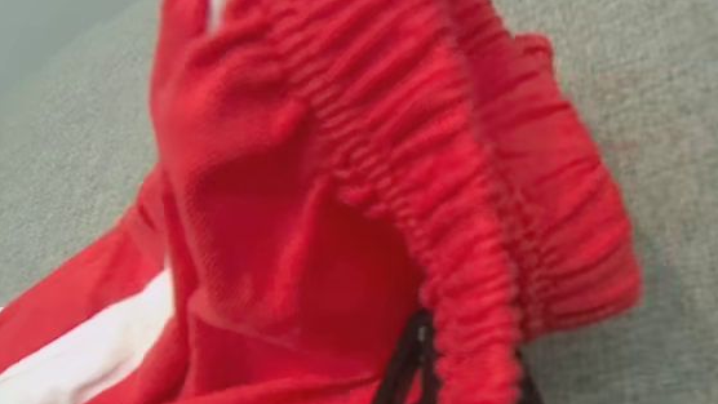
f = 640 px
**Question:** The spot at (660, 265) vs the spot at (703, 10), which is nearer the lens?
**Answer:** the spot at (660, 265)

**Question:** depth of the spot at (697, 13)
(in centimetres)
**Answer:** 13.5 cm

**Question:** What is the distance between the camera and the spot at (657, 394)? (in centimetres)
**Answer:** 10.0 cm

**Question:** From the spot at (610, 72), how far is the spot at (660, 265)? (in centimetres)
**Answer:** 5.0 cm

